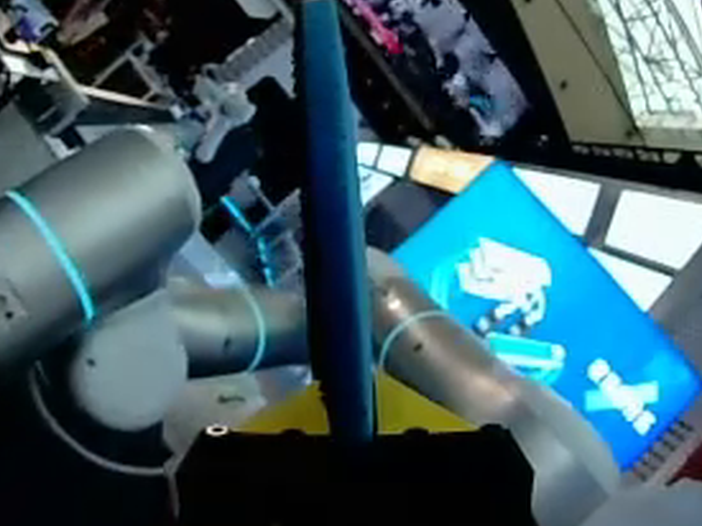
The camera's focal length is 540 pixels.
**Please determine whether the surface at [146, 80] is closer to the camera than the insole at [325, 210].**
Nope.

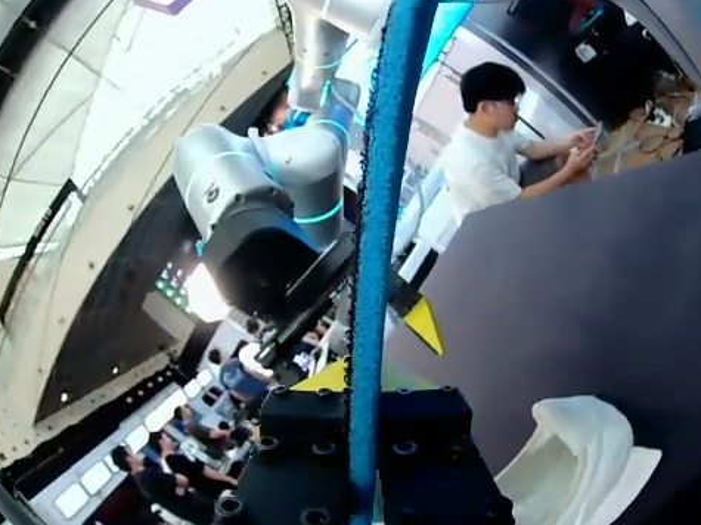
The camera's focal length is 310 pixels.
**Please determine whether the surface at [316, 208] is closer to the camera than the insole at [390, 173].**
Nope.

